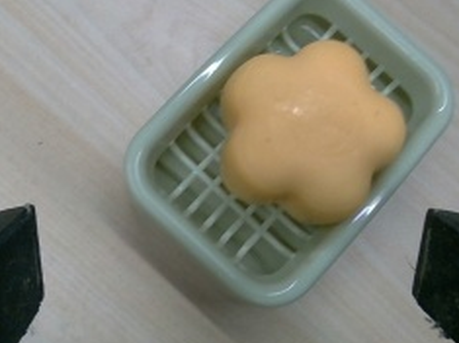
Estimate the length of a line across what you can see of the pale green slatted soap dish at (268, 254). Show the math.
Actual size ≈ 8.5 cm
Opposite edges: (208, 62), (372, 213)
Apparent size = sqrt((372 - 208)^2 + (213 - 62)^2) = 223 px
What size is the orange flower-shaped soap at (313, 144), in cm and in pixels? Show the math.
Actual size ≈ 6.3 cm
Opposite edges: (313, 43), (313, 223)
Apparent size = 223 - 43 = 180 px
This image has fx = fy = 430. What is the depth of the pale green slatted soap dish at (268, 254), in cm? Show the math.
Distance from the camera = focal length * actual size / apparent size = 430 * 8.5 / 223 = 16.4 cm
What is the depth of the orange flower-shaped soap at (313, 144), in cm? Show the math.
Distance from the camera = focal length * actual size / apparent size = 430 * 6.3 / 180 = 15.1 cm
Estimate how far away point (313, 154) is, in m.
0.140
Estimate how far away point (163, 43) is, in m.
0.197
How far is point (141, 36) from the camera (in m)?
0.197
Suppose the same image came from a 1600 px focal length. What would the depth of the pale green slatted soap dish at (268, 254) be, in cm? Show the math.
Distance from the camera = focal length * actual size / apparent size = 1600 * 8.5 / 223 = 61.0 cm
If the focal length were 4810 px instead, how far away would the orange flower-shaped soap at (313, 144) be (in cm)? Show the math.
Distance from the camera = focal length * actual size / apparent size = 4810 * 6.3 / 180 = 168.3 cm
